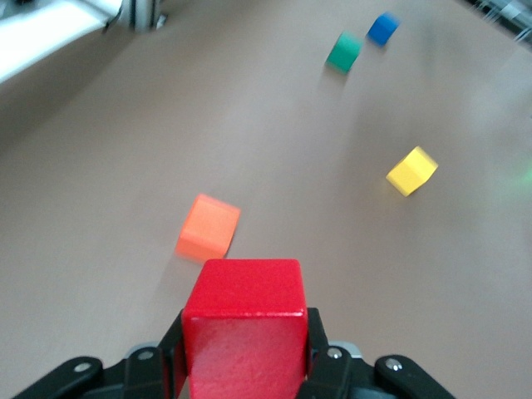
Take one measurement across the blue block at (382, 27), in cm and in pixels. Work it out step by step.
True size ≈ 5.1 cm
Edge pixels: (375, 22), (392, 34)
Apparent size = √((392 - 375)² + (34 - 22)²) = 21 px
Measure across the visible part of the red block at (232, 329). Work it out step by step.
True size ≈ 4.7 cm
Edge pixels: (184, 329), (307, 329)
Apparent size = 307 - 184 = 123 px
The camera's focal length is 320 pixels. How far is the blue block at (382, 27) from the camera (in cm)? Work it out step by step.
Depth = focal length · true size / apparent size = 320 · 5.1 / 21 = 77.7 cm
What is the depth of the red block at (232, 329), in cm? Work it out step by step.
Depth = focal length · true size / apparent size = 320 · 4.7 / 123 = 12.2 cm
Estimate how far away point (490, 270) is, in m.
0.524
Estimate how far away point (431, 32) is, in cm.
99.7
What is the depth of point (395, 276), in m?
0.446
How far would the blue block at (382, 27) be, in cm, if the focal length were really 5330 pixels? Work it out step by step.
Depth = focal length · true size / apparent size = 5330 · 5.1 / 21 = 1294.4 cm
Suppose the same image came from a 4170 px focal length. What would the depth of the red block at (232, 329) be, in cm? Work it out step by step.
Depth = focal length · true size / apparent size = 4170 · 4.7 / 123 = 159.3 cm
